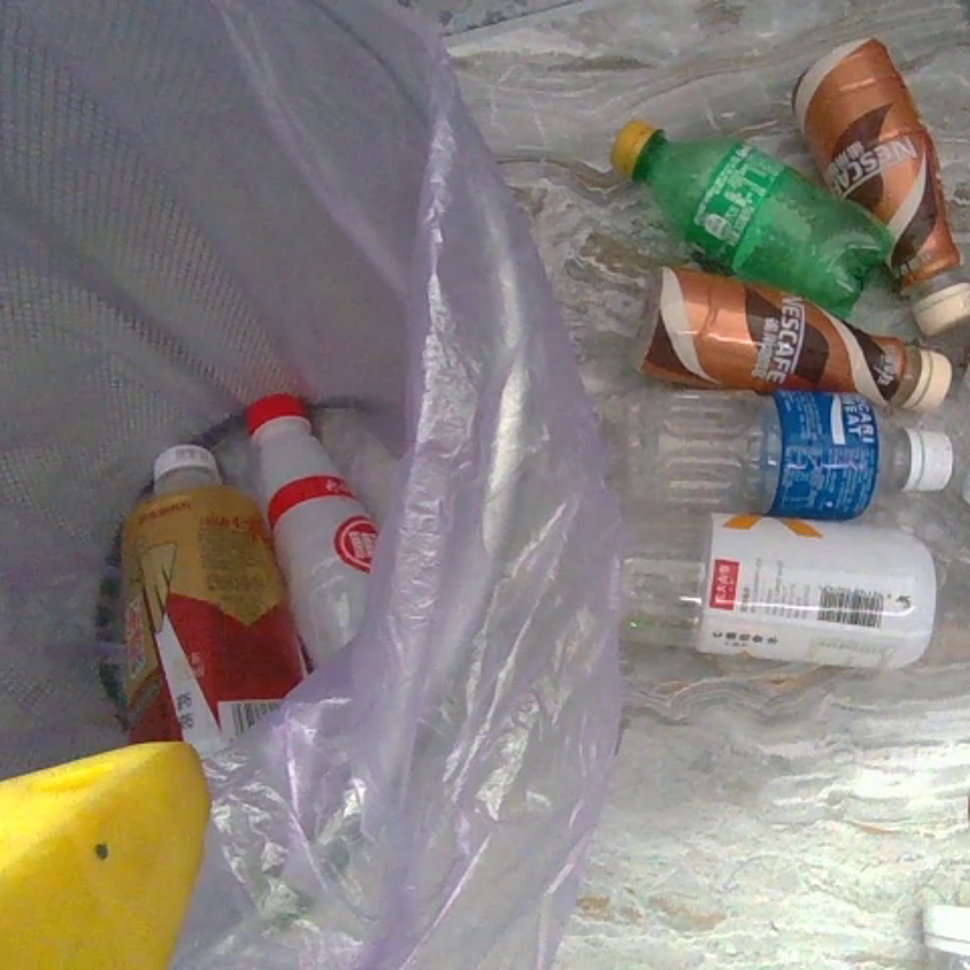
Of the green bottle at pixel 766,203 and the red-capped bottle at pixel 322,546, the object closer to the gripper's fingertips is the red-capped bottle.
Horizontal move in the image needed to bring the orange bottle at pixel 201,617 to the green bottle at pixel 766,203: right.
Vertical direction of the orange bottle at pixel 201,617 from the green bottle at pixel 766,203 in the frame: down
